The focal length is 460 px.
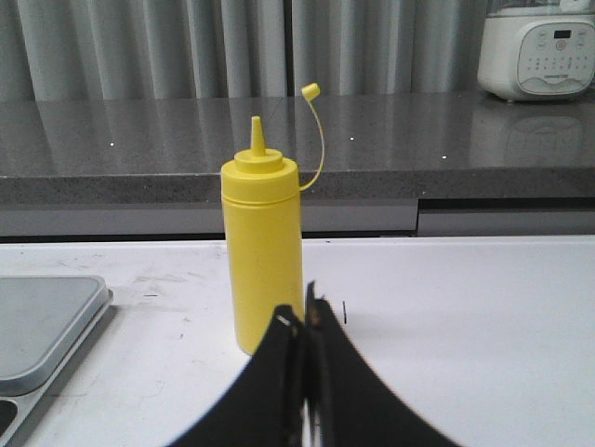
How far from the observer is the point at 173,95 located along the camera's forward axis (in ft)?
3.865

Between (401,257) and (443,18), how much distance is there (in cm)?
75.7

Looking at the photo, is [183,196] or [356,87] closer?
[183,196]

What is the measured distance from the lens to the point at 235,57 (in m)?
1.128

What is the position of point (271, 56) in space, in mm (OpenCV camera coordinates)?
(-56, -381, 1121)

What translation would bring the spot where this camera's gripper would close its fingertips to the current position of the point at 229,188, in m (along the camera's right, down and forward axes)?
(-0.052, -0.050, 0.225)

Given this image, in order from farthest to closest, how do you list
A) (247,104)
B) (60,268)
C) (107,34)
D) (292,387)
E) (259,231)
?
(107,34) → (247,104) → (60,268) → (259,231) → (292,387)

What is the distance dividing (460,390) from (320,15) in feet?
3.128

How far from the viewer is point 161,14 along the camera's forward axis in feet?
3.619

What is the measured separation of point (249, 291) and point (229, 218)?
0.063 m

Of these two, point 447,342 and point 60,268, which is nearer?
point 447,342

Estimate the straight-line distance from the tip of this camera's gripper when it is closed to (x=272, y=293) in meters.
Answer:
0.254

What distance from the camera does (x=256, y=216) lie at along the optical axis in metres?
0.339

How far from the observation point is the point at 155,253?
587mm

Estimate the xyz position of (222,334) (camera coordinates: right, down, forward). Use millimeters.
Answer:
(-67, 114, 428)

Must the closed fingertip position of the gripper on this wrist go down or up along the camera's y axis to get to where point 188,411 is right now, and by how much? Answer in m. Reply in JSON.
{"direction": "down", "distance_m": 0.116}

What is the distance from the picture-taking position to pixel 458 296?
0.474 m

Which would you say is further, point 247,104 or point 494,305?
point 247,104

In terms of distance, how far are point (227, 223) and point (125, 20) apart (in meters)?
0.985

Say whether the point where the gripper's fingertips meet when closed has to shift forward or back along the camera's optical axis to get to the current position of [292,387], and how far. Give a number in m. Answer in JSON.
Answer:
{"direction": "back", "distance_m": 0.040}

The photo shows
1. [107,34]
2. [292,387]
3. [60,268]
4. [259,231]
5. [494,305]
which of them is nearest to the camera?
[292,387]

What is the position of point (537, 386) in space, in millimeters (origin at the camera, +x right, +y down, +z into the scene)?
(187, 134, 356)

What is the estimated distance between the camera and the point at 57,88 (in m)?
1.177

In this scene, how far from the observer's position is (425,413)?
13.23 inches

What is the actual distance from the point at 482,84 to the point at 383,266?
0.658 metres

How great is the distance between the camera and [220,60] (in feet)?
3.806

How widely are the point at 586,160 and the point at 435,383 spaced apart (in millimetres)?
378
